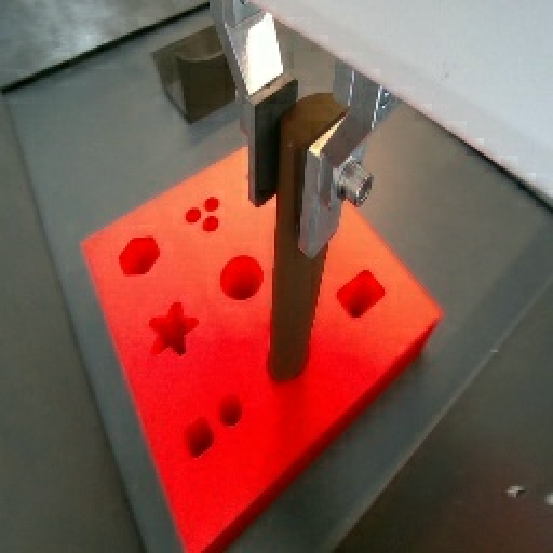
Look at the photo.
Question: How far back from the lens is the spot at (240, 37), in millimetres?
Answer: 112mm

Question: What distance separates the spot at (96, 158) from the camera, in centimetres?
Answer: 44.3cm

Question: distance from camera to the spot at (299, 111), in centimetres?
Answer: 12.8cm

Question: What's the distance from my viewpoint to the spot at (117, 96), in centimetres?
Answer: 50.9cm

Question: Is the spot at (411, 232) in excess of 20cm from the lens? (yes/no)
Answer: Yes

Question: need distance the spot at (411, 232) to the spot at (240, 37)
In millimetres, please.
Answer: 315mm

